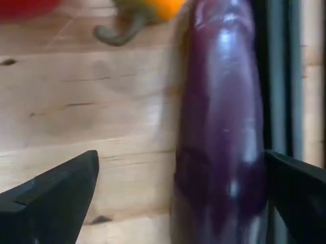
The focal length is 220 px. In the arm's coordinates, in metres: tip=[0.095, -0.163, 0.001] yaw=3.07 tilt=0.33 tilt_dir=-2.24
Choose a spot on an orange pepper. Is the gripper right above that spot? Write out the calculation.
Orange pepper: pixel (143, 10)
Spot straight below the gripper: (183, 158)
Offset right in the image ≈ -0.020 m
Offset up in the image ≈ 0.066 m
Image right, in the arm's axes = (cos(yaw), sin(yaw)) = (cos(3.07), sin(3.07)) = (-0.997, 0.072)
Image up, in the arm's axes = (-sin(yaw), cos(yaw)) = (-0.072, -0.997)
Move = offset right · image right + offset up · image up = -0.020 · (-0.997, 0.072) + 0.066 · (-0.072, -0.997) = (0.015, -0.067) m
Target = tip + move = (0.095, -0.163) + (0.015, -0.067) = (0.110, -0.230) m
Distance to move = √(0.015² + (-0.067)²) = 0.069 m
Lined up (within 0.02 m)? 0.069 ≥ 0.02, so no
